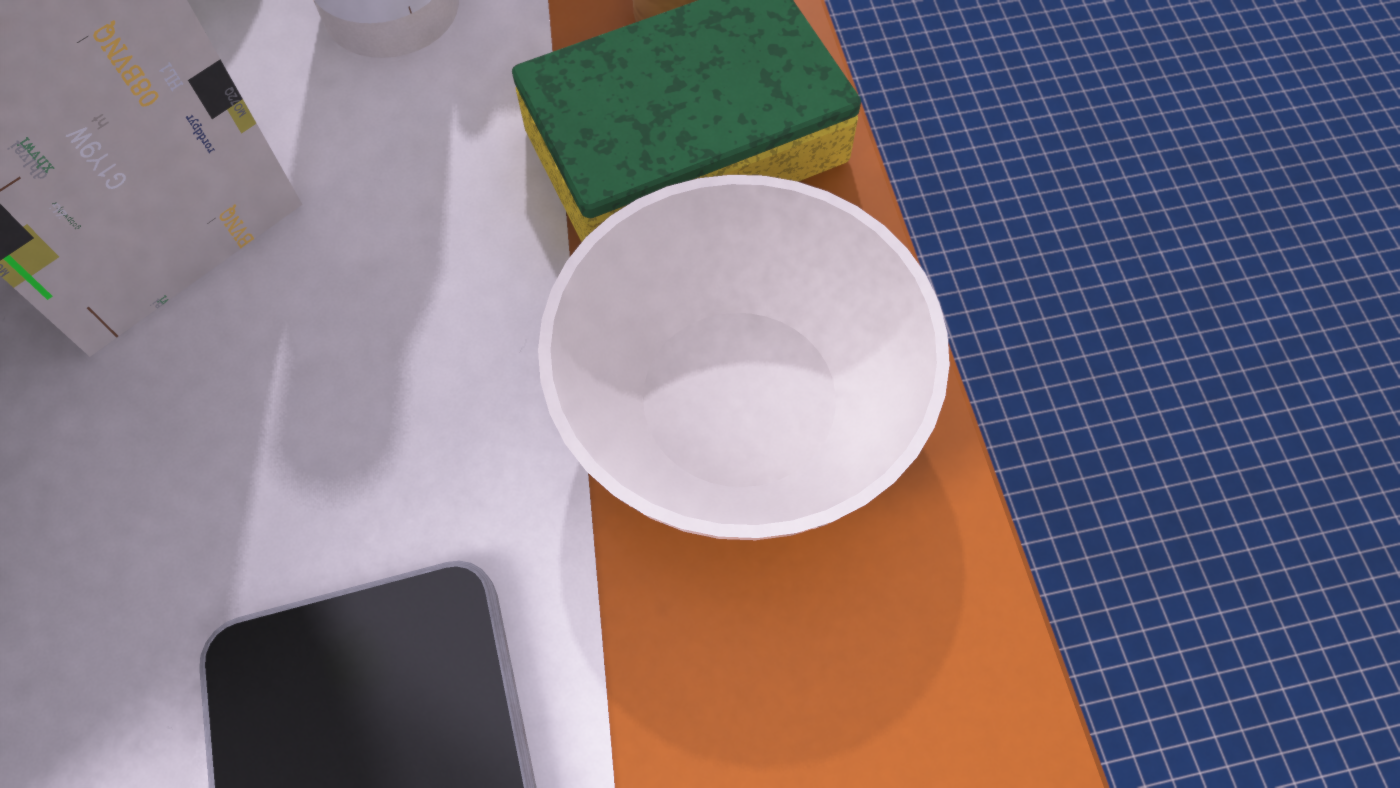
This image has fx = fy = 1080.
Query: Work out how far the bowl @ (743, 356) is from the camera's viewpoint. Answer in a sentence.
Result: In camera coordinates, the bowl @ (743, 356) has a depth of 295 mm.
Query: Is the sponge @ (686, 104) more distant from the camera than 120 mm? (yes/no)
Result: yes
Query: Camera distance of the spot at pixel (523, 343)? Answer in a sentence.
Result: In this image, the depth of the spot at pixel (523, 343) is roughly 300 mm.
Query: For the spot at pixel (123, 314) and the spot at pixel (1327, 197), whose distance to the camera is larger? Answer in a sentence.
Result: Between the spot at pixel (123, 314) and the spot at pixel (1327, 197), the greater distance from the camera belongs to the spot at pixel (1327, 197).
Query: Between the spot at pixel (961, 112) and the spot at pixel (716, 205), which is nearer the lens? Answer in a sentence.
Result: Looking at the spot at pixel (716, 205) and the spot at pixel (961, 112), the camera sits closer to the spot at pixel (716, 205).
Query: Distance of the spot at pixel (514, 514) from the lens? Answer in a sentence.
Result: Seen from the camera, the spot at pixel (514, 514) lies at a depth of 279 mm.
